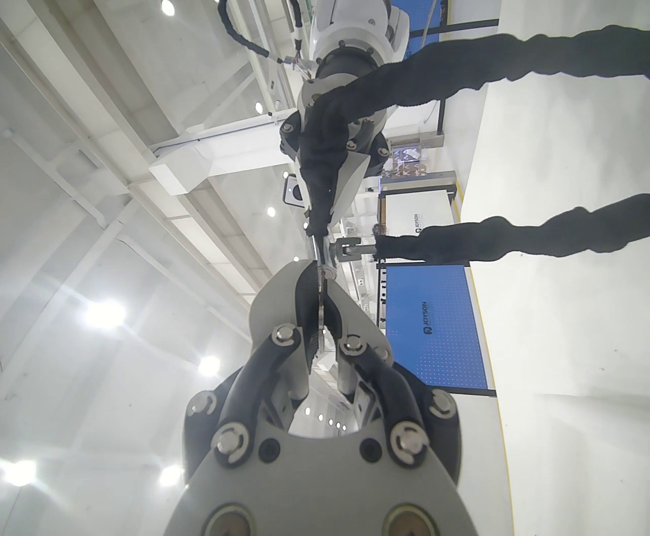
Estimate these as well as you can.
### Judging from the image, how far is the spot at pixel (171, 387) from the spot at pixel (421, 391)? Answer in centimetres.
My estimate is 516.6 cm.

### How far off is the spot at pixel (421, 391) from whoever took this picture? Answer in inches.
Its depth is about 3.0 in.

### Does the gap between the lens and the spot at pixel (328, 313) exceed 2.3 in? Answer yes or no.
Yes

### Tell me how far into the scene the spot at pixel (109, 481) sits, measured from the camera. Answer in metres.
I'd say 3.096 m.

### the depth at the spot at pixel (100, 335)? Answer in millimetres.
Approximately 3392 mm.

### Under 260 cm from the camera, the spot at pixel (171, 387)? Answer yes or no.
No

